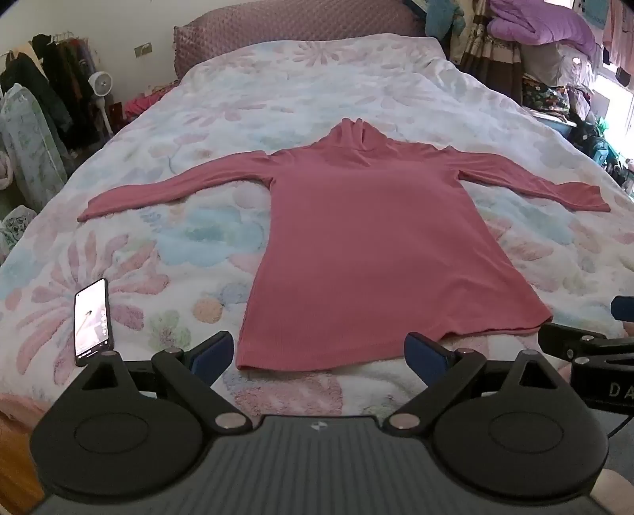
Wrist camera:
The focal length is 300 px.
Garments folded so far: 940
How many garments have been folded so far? A total of 940 garments have been folded so far.
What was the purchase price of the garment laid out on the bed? The photo cannot tell.
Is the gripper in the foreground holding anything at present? No, the gripper does not appear to be holding anything.
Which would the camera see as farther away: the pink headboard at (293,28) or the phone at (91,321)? The pink headboard, it's more distant.
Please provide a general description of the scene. The photo shows a bedroom in which a long-sleeved, reddish-pink top is spread out on a bed with a pale floral cover. A phone with its screen lit rests to the left of the garment, and black gripper hardware occupies the foreground. Clothes and other belongings are gathered on both sides of the room.
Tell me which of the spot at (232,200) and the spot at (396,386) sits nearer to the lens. The spot at (396,386), it seems.
